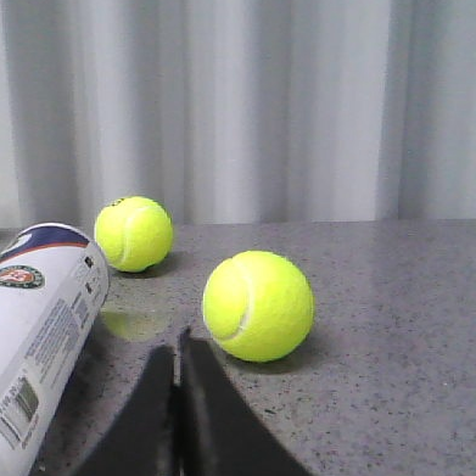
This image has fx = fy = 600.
To pick up the tennis ball seen at column 259, row 298, how wide is it across?
approximately 2.5 in
